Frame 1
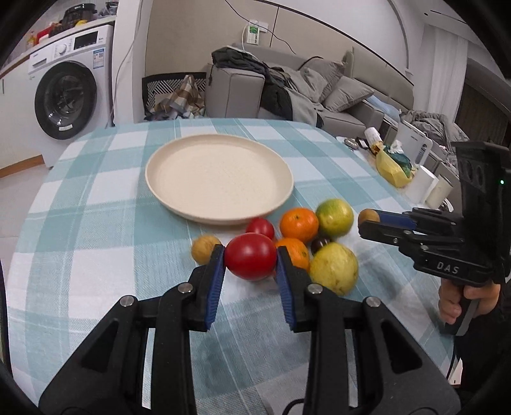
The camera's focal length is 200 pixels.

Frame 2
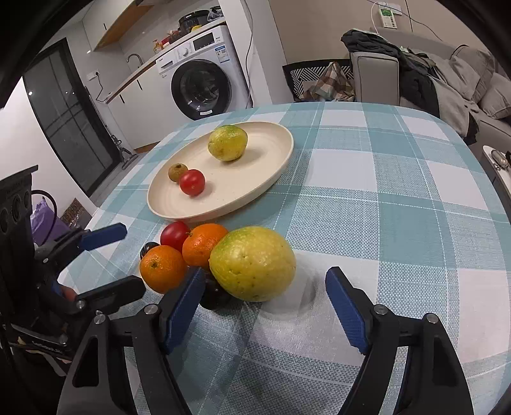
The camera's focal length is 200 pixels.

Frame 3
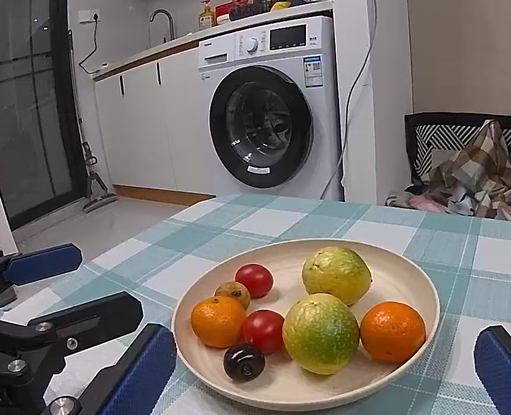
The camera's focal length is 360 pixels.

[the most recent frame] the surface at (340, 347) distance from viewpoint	19.1 cm
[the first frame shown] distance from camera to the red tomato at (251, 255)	10.3 cm
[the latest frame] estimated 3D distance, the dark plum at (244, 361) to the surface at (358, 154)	110.9 cm
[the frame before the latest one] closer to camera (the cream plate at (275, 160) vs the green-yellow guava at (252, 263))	The green-yellow guava
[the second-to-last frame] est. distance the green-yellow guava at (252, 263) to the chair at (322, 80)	150.0 cm
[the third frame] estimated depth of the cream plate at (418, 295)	25.0 cm
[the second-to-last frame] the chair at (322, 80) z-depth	109.7 cm
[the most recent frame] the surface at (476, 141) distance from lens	128.8 cm
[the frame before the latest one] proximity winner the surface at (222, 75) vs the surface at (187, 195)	The surface at (187, 195)
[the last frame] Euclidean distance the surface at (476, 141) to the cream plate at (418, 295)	134.7 cm
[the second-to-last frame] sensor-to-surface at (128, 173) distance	38.4 cm
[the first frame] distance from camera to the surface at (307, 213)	19.8 cm
